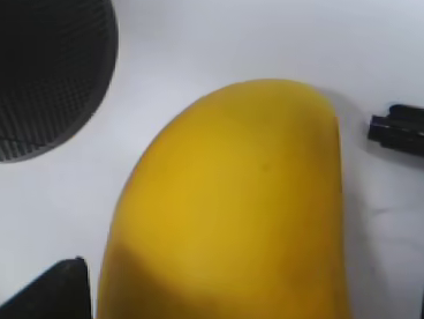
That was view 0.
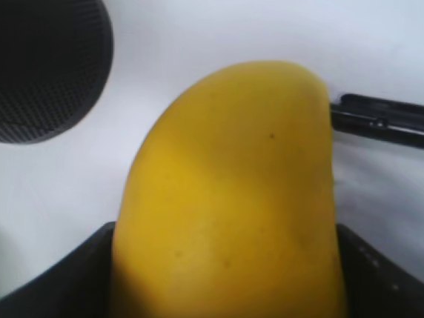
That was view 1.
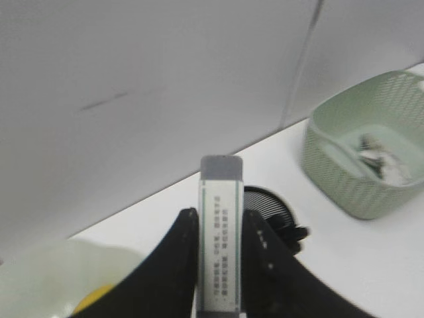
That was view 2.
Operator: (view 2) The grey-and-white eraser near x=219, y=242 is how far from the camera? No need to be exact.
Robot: Roughly 103 millimetres.
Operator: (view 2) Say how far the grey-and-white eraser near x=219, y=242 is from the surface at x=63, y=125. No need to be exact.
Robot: Roughly 238 millimetres.
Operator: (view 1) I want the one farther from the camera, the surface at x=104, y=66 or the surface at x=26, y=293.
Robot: The surface at x=104, y=66.
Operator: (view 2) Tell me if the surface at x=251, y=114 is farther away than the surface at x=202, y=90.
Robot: Yes.
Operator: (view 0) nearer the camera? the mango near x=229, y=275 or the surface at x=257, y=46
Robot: The mango near x=229, y=275.
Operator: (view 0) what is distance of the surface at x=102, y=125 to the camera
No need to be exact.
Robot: Roughly 192 millimetres.
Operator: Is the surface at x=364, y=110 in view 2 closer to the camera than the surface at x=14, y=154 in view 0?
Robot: No.
